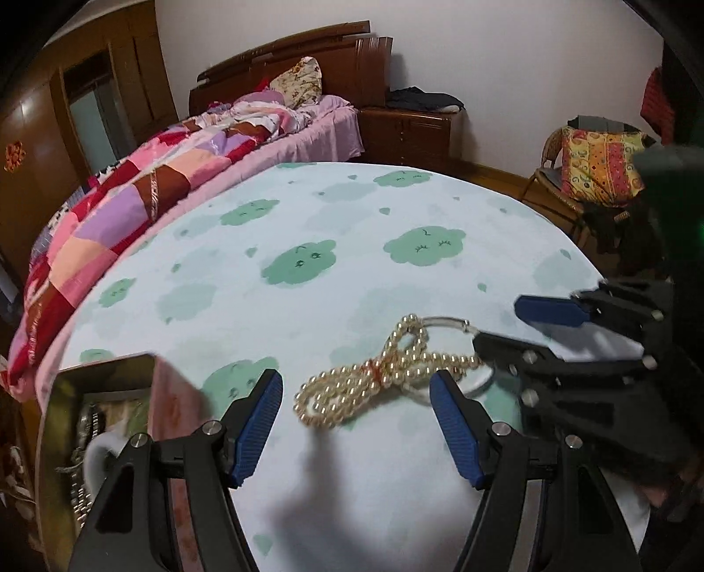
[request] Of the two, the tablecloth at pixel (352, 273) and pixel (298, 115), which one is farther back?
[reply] Pixel (298, 115).
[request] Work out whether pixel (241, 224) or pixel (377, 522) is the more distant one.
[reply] Pixel (241, 224).
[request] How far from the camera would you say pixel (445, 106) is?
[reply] 110.9 cm.
